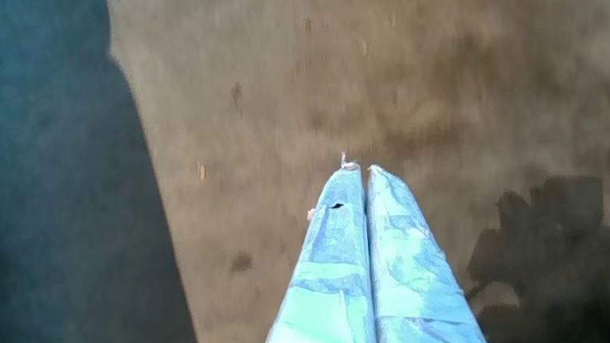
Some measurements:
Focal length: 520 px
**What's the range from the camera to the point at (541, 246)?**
0.553 m

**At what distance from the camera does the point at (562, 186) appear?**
0.554 m

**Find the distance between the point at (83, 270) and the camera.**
0.583 m

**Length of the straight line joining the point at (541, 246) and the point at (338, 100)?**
0.274 m

